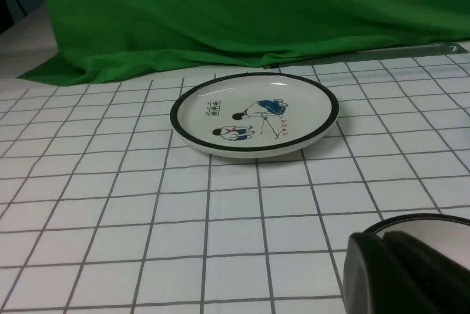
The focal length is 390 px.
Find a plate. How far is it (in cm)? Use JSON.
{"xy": [250, 114], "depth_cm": 46.5}
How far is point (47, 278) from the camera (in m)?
0.30
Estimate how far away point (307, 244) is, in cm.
30.1
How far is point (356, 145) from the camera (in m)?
0.41
